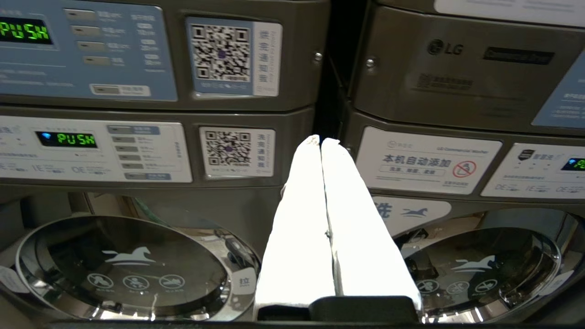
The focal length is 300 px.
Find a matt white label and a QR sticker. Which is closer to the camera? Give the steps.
Matt white label: at (407, 161), depth ≈ 44.2 cm
QR sticker: at (220, 42), depth ≈ 32.8 cm
Compare the depths: 32.8 < 44.2
Closer to the camera: QR sticker
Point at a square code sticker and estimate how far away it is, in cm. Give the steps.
Pixel: (238, 149)
Endpoints: (202, 151), (273, 153)
Size in the image = √((273 − 202)² + (153 − 151)²) = 71 px
True size ≈ 10.0 cm
Depth = focal length × true size / size in the image = 300 × 10.0 / 71 = 42.3 cm
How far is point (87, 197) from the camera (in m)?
0.465
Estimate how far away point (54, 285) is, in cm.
64.7
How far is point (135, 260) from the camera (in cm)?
60.7
